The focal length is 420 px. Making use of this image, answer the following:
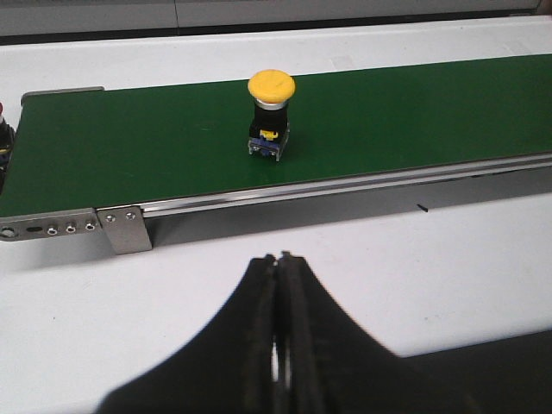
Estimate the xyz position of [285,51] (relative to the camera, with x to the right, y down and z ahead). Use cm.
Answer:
(1.2, -19.7, 61.1)

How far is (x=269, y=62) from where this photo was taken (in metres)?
0.591

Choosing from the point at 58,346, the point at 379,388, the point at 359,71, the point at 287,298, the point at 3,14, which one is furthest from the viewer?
the point at 3,14

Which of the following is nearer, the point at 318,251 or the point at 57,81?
the point at 318,251

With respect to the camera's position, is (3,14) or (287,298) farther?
(3,14)

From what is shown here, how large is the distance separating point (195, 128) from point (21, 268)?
0.656 feet

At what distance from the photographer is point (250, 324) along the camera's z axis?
81 millimetres

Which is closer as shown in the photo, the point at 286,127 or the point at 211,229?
the point at 286,127

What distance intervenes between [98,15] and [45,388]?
1.546 ft

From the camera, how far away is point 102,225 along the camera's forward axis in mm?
355

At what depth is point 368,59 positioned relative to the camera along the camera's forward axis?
60.9cm

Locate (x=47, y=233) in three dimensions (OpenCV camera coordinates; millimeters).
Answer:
(-186, 37, 345)

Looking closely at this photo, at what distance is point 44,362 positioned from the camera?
33.4 cm

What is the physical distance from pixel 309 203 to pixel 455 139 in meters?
0.157

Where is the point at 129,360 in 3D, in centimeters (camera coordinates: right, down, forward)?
(-11.7, 13.7, 33.8)

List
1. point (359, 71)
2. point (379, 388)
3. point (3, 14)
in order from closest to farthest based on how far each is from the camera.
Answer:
point (379, 388), point (359, 71), point (3, 14)

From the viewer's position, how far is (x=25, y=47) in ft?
1.903

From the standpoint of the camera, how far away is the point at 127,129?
0.401 meters

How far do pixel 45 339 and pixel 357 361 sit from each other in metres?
0.354

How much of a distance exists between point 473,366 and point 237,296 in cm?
32.9

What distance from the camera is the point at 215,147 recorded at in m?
0.391

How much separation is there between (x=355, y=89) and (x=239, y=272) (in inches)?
8.97

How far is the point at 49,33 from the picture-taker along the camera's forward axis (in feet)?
1.938
